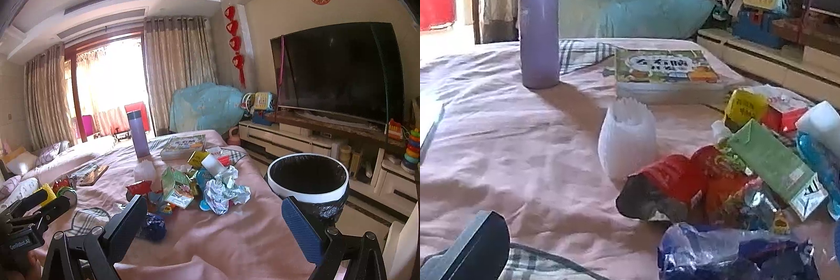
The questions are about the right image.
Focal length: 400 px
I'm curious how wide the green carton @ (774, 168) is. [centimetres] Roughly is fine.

4 cm.

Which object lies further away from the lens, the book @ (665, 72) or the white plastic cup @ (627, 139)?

The book.

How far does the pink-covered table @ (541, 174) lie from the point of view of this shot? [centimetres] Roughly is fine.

39 cm.

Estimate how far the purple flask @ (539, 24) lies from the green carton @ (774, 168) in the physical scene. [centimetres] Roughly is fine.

43 cm.

